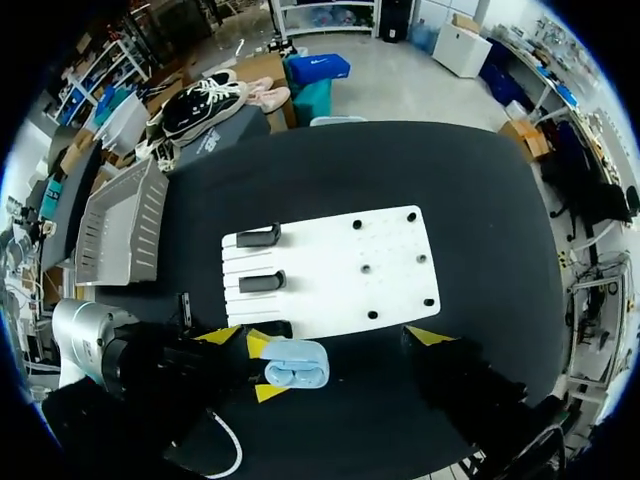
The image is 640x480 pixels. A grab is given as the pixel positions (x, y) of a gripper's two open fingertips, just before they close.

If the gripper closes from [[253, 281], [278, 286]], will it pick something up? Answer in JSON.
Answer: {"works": false, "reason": "too_narrow"}

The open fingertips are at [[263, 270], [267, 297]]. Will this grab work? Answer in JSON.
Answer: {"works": true}

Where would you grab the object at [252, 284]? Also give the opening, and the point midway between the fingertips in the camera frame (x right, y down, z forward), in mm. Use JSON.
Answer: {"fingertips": [[264, 268], [268, 299]], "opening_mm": 42, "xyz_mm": [-76, 44, 270]}

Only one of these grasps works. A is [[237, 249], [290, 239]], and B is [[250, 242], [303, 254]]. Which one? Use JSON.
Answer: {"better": "A", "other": "finger_hits_object"}

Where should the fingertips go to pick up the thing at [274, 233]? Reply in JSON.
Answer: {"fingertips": [[261, 226], [264, 255]]}

